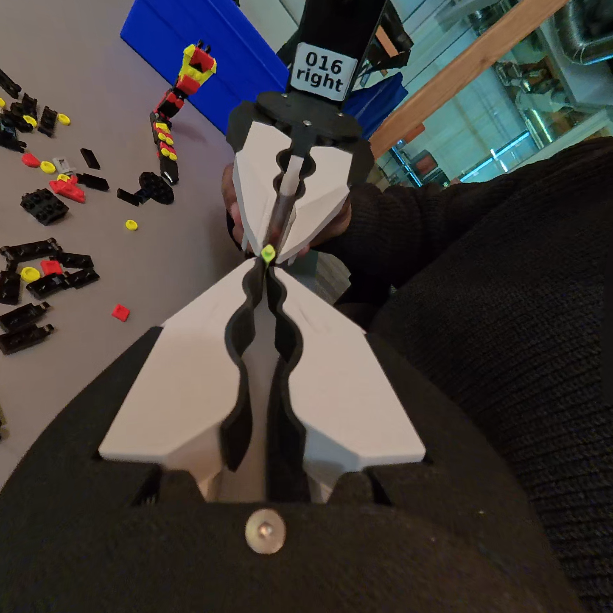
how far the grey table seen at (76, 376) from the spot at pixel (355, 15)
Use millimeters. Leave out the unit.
245
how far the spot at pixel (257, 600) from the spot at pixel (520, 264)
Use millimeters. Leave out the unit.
270
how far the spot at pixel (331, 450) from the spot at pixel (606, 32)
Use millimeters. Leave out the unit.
4641
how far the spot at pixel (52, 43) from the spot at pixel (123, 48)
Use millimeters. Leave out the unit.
123
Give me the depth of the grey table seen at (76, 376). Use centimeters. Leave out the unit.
15.2
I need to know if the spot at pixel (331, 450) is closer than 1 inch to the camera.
no
